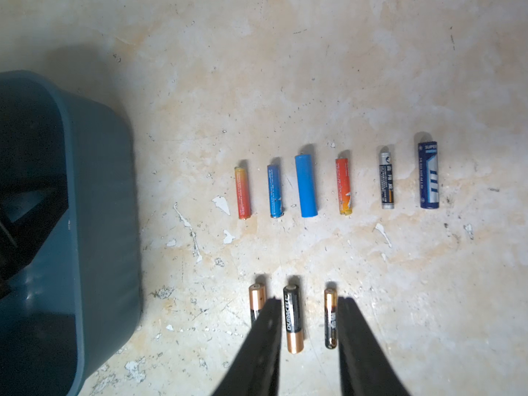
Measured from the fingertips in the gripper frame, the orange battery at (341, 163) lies 0.034 meters to the right, 0.005 meters up and 0.120 meters forward.
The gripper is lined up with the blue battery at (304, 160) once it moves 0.004 meters to the right and 0.006 meters up.
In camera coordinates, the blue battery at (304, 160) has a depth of 0.203 meters.
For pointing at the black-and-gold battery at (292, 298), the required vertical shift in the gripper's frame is down.
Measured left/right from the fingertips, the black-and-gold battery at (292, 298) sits 0.006 meters to the left.
